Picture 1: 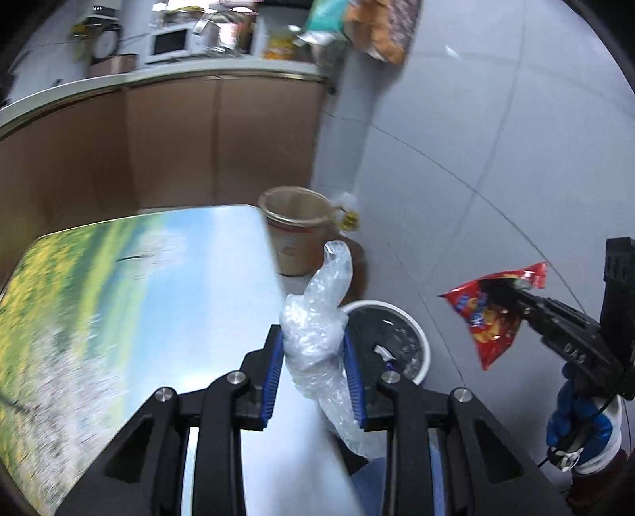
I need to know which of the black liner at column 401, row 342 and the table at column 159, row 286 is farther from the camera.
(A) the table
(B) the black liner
B
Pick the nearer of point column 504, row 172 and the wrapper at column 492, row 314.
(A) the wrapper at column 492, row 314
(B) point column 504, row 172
A
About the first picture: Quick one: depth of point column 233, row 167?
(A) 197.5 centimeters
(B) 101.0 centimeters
B
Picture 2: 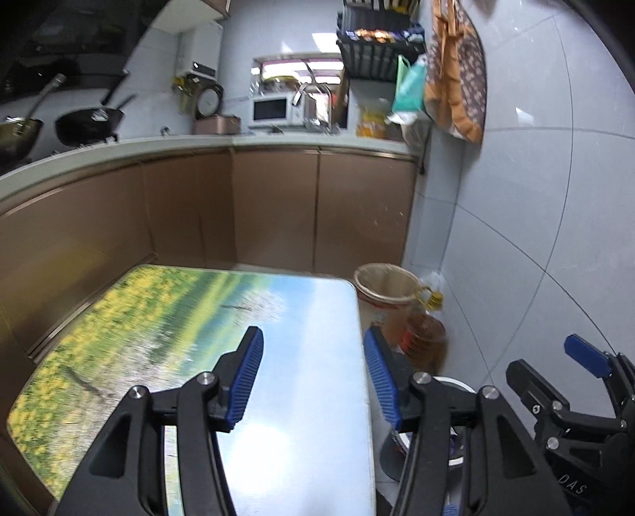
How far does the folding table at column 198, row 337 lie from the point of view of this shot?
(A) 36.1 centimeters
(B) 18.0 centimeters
A
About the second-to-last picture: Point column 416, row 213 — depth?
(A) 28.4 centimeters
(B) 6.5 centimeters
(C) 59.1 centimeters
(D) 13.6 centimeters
C
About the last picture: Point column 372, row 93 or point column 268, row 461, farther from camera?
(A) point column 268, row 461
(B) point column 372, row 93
B
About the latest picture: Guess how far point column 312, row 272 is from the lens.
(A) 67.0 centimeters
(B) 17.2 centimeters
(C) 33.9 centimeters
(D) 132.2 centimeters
D
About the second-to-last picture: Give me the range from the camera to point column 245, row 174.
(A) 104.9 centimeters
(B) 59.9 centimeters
A
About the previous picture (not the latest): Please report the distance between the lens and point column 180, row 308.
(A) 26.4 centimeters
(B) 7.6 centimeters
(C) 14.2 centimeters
A
